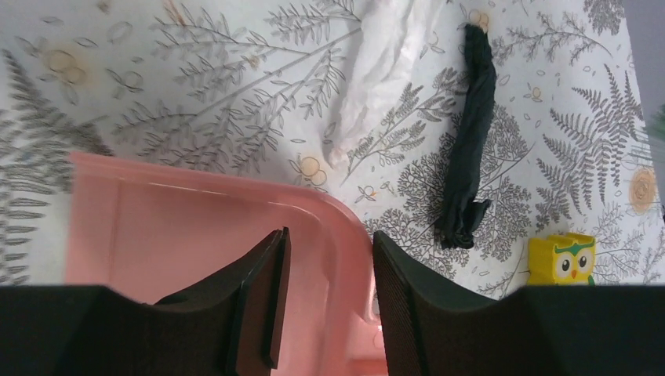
Input: If you nudge a selection box from the pink dustpan to the yellow owl cube at pixel <561, 254> on this image using arrow keys, do you press left or right?
Output: Right.
Input: Using pixel coordinates with the origin at the top-left corner, does the yellow owl cube at pixel <561, 254> have a larger x value than the pink dustpan?
Output: Yes.
